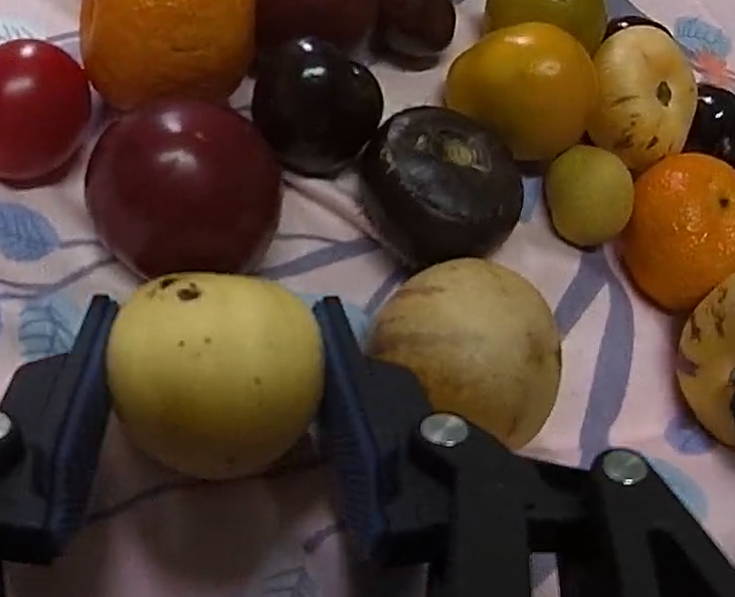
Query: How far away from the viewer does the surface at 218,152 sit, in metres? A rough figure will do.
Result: 0.11
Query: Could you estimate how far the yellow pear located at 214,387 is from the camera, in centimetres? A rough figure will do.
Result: 9
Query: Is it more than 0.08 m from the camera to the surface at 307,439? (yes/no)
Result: yes
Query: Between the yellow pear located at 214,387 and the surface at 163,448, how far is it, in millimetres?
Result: 16
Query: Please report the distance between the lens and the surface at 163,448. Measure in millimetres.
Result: 95
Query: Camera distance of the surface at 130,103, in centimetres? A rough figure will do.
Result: 12
